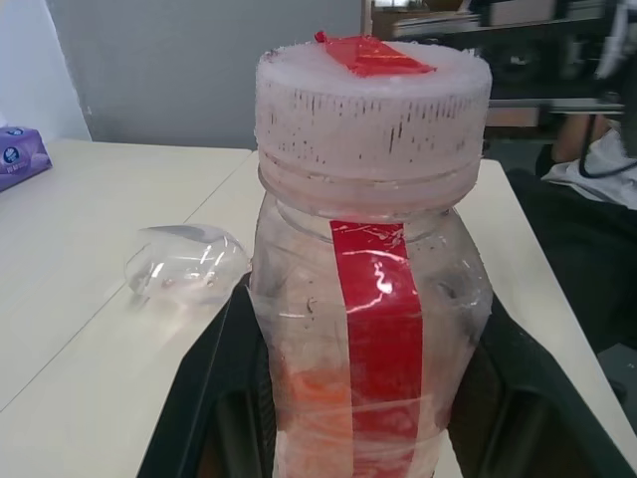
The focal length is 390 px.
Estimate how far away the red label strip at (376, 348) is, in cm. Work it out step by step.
Real size ≈ 1.1 cm
Opposite edges: (349, 351), (422, 344)
Size in the image = √((422 - 349)² + (351 - 344)²) = 73 px
Depth = focal length · real size / size in the image = 390 · 1.1 / 73 = 5.9 cm
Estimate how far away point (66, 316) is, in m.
0.313
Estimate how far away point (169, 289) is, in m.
0.295
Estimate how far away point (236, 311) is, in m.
0.070
